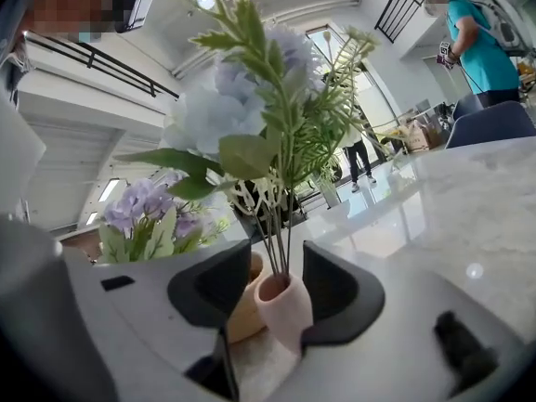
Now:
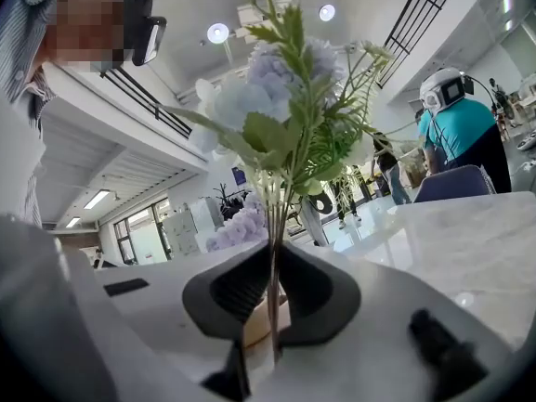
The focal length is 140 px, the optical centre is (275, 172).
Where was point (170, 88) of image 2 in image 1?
[164, 66]
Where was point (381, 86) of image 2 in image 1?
[392, 40]
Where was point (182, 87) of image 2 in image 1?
[176, 63]
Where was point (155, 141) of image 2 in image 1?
[154, 119]
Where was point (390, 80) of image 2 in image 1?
[401, 34]
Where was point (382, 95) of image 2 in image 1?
[393, 49]
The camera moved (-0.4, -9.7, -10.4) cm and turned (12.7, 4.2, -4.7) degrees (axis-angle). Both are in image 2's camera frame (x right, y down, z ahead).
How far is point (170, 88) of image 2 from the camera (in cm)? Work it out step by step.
Match in image 1: (164, 66)
Lens distortion: too large to triangulate
Estimated depth ≈ 307.8 cm
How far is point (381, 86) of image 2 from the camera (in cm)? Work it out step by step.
Match in image 1: (392, 40)
Lens distortion: too large to triangulate
Estimated depth ≈ 350.3 cm
